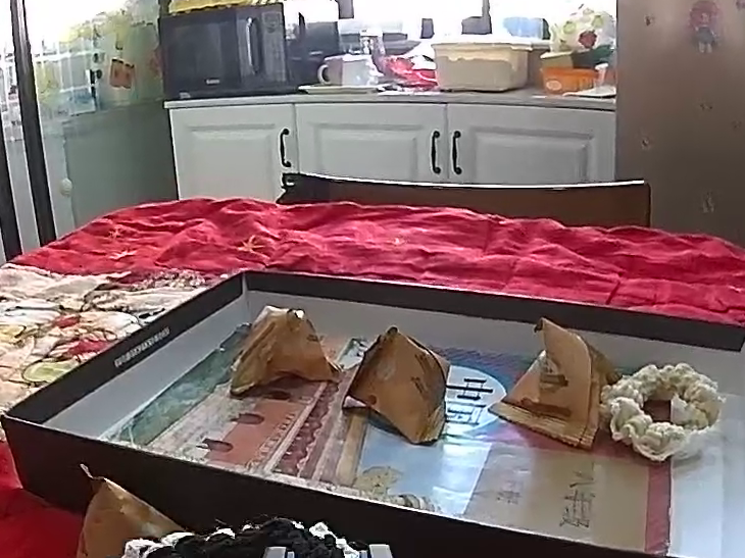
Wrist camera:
To pass between the brown packet at pixel <397, 379> and the cream scrunchie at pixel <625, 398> without going around either, which side of the cream scrunchie should the fingers skim past, left or right?
=> left
Slicing the image top to bottom at a point between the brown packet at pixel <397, 379> and the cream scrunchie, would the brown packet at pixel <397, 379> be in the right or left half?
=> left
